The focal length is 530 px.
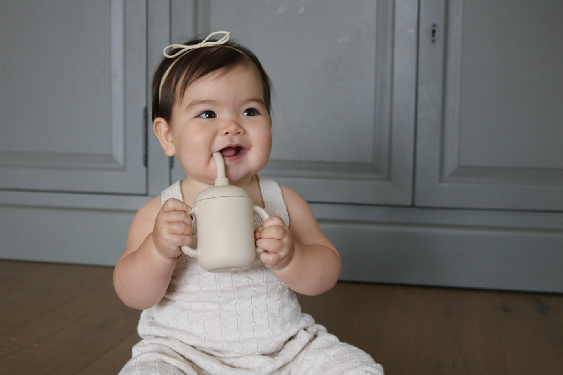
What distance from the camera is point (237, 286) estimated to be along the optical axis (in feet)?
2.36

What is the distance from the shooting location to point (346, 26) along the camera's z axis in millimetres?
1261

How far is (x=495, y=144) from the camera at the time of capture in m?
1.24

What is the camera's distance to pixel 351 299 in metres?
1.21

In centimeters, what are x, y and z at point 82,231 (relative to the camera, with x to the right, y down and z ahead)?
(-54, 12, 144)

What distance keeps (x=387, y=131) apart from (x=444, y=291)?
41cm

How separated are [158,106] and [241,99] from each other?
0.14 meters

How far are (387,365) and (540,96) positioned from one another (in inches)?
28.9

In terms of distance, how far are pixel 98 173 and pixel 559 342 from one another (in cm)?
114

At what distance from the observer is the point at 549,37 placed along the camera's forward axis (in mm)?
1193

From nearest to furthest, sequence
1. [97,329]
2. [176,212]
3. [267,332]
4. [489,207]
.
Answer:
1. [176,212]
2. [267,332]
3. [97,329]
4. [489,207]

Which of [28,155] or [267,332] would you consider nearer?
[267,332]

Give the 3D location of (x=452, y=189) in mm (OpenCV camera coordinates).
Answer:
(407, 5, 1263)

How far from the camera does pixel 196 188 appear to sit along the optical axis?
76 cm

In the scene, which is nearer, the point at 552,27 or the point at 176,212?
the point at 176,212

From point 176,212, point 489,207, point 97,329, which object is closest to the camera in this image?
point 176,212

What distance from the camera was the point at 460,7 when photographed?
1214 mm

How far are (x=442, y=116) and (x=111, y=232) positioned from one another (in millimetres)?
905

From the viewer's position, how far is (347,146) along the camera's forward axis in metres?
1.30

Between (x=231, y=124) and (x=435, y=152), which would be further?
(x=435, y=152)

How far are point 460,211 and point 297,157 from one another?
42 centimetres

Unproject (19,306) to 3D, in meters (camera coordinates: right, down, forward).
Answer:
(-0.56, 0.25, 1.13)

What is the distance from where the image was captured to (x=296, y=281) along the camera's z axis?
686mm
